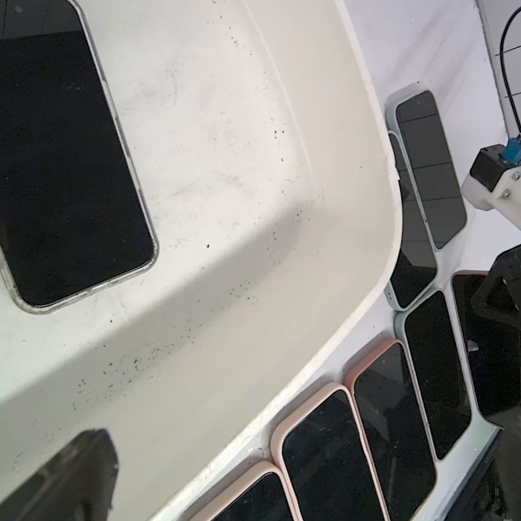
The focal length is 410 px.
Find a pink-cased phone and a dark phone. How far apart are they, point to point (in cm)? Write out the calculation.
Pink-cased phone: pixel (264, 467), depth ~ 28.8 cm
Dark phone: pixel (382, 388), depth ~ 36.3 cm
Offset in the image plane ~ 10.1 cm
Depth offset = 36.3 - 28.8 = 7.5 cm
Total distance = sqrt(offset in the image plane**2 + depth offset**2) = sqrt(10.1**2 + 7.5**2) = 12.6 cm
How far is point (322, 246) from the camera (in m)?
0.31
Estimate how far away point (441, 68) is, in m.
0.47
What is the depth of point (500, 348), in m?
0.41
